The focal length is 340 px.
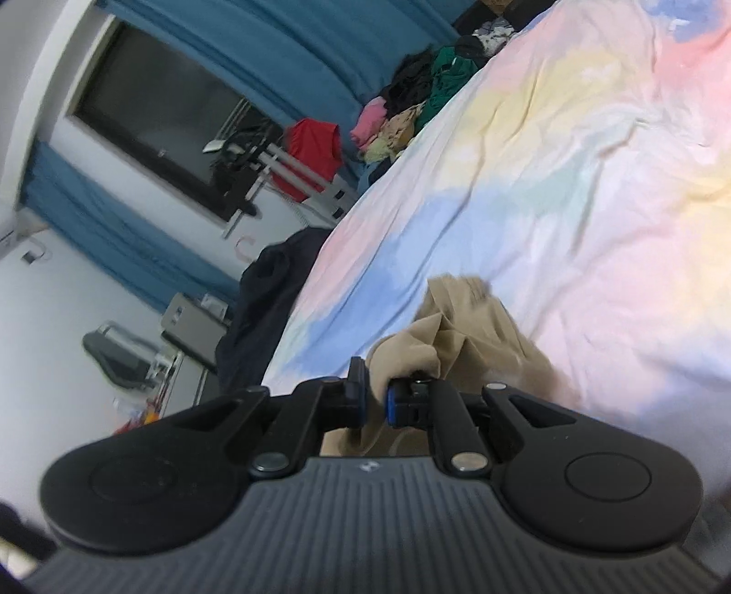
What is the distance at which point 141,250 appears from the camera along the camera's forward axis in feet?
5.91

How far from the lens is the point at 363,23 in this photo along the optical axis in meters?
1.33

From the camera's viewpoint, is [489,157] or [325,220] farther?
[325,220]

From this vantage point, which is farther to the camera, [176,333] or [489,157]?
[176,333]

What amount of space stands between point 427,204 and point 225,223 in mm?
1732

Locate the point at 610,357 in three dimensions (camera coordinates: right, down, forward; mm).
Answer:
(191, 57, 222)

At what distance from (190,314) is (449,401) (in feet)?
5.64

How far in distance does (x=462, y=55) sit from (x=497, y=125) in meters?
0.86

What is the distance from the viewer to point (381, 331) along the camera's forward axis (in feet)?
1.57

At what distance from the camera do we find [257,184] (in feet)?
5.94

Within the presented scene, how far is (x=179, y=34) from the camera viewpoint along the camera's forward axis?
1.17m

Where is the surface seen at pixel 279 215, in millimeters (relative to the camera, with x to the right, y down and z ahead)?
(-547, -416, 1918)

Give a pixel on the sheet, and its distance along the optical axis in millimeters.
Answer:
(570, 182), 350 millimeters

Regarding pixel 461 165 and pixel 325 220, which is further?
pixel 325 220

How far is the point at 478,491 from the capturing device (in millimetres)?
51

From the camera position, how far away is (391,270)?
21.10 inches

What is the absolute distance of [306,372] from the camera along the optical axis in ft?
1.90

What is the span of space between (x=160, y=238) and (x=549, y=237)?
215.1 cm
